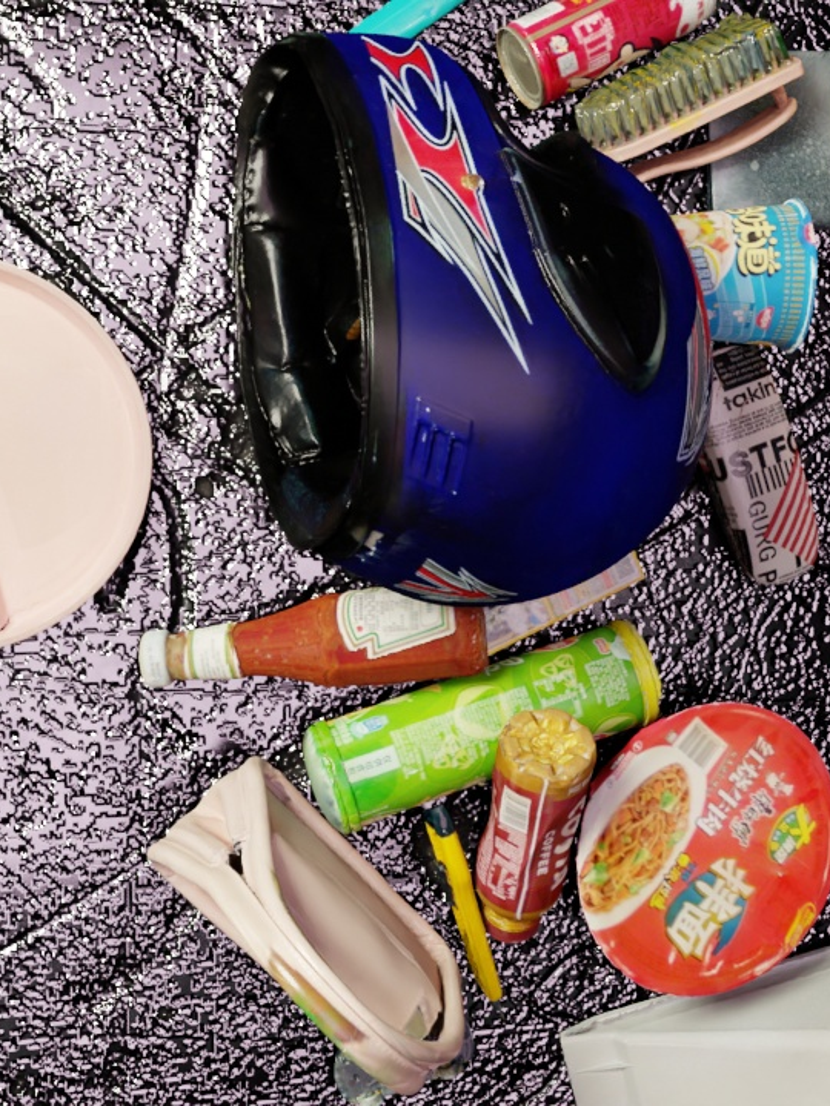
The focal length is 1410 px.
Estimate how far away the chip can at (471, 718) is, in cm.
88.3
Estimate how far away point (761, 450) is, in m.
0.909
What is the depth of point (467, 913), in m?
0.887
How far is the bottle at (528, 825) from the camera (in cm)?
86.3
